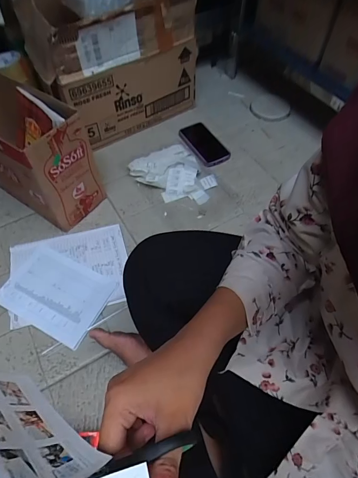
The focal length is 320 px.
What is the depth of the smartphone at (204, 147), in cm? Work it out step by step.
Edges: (187, 126), (221, 163)
True span parallel to the image plane ~ 13.9 cm
Apparent span = sqrt((221 - 187)**2 + (163 - 126)**2) = 50 px
Depth = focal length * true span / apparent span = 320 * 13.9 / 50 = 89.0 cm
